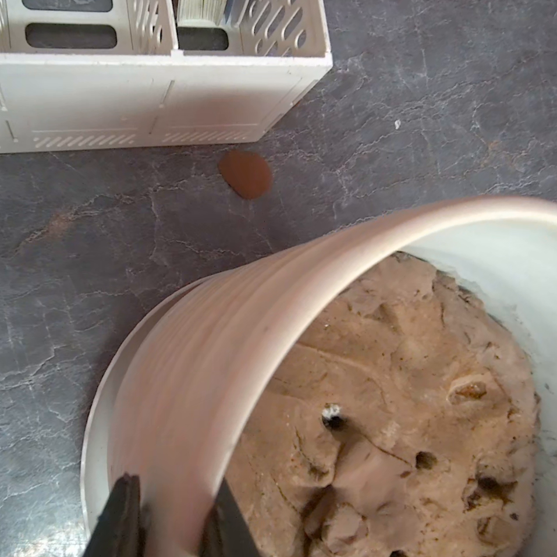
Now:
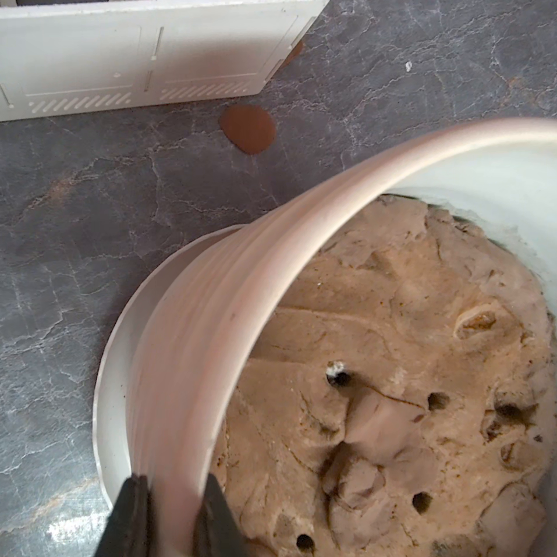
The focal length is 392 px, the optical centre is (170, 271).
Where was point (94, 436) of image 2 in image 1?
[81, 479]
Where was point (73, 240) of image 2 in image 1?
[69, 275]
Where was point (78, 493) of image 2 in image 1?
[61, 538]
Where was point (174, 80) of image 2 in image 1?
[178, 125]
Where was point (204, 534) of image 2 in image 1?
on the gripper
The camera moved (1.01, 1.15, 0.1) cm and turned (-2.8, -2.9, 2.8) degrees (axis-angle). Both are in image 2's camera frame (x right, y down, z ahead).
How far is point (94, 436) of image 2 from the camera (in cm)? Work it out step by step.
Match in image 1: (81, 479)
Lens distortion: small, but non-square pixels can throw off triangulation
Depth by eye ≈ 23.7 cm
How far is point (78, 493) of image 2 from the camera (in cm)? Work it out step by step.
Match in image 1: (61, 538)
Lens distortion: small, but non-square pixels can throw off triangulation
Depth by eye ≈ 23.6 cm
